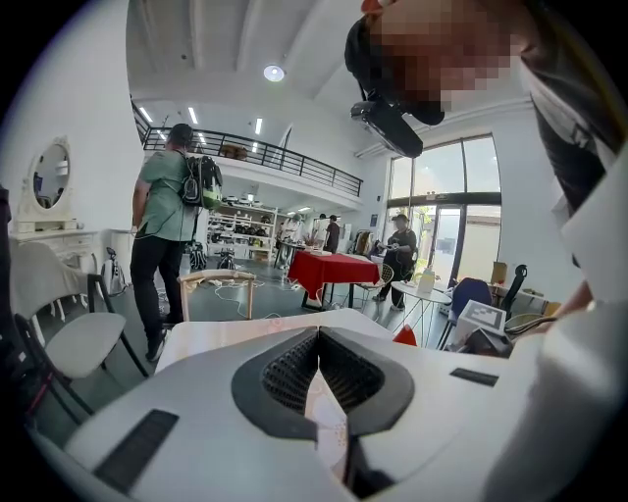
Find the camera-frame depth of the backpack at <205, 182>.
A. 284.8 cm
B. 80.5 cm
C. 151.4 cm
B. 80.5 cm
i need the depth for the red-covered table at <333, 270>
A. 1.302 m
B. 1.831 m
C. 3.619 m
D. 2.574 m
A. 1.302 m
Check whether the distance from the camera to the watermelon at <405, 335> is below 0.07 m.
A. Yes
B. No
B. No
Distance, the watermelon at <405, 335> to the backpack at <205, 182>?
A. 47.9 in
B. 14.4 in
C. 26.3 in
A. 47.9 in
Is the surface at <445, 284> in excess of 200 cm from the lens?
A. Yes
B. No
A. Yes
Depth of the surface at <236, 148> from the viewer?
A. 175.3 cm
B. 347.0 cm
B. 347.0 cm
